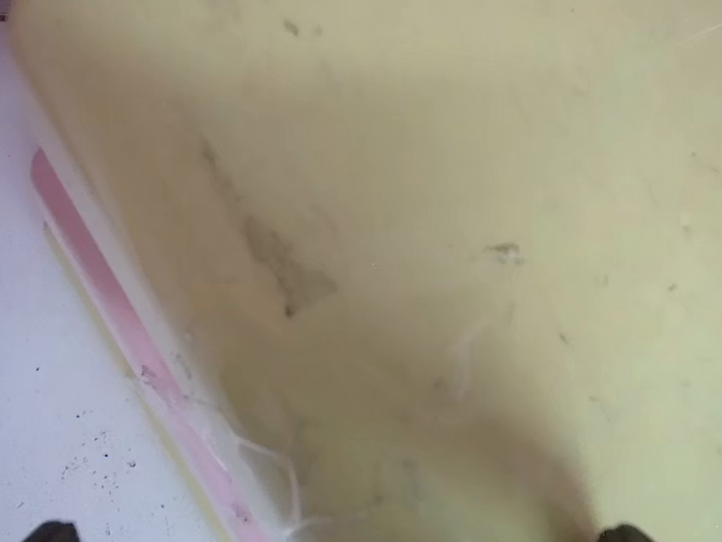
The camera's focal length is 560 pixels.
[request] If I'm looking through this camera, how far away is the spot at pixel (444,102)? A rough figure will do.
[reply] Around 10 cm.
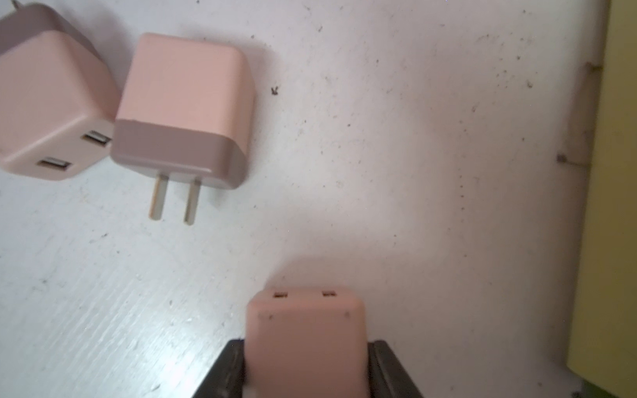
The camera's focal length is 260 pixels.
[request] If I'm looking through this camera, how far away is the spot at pixel (426,232)? A rough figure will do.
[reply] Around 11 cm.
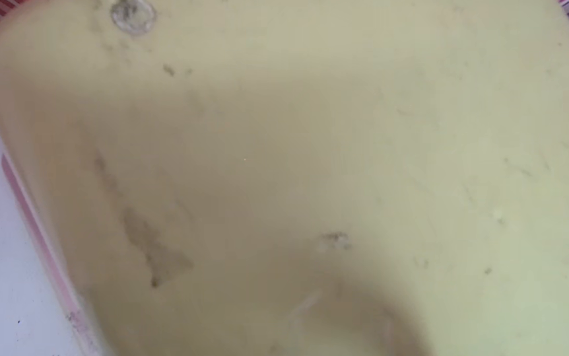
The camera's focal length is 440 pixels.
[request] If I'm looking through this camera, how far away is the spot at pixel (114,60)? A rough figure will do.
[reply] Around 9 cm.
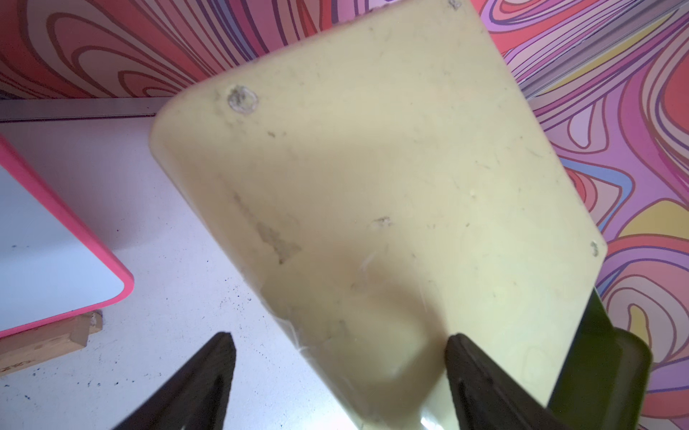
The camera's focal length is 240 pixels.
[request] If I'm looking through this camera, how far away is the spot at pixel (169,333)? A rough figure will do.
[reply] Around 25 cm.
